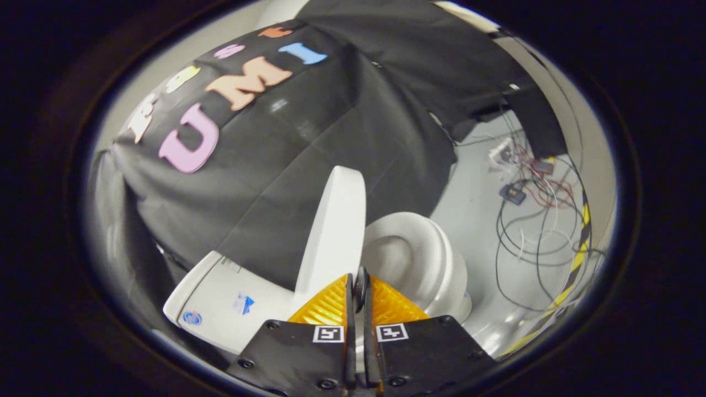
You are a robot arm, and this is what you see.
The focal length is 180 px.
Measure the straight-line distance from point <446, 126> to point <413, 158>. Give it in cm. about 34.9 cm
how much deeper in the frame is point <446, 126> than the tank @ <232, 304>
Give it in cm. about 60.7 cm
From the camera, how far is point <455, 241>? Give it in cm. about 54.7 cm
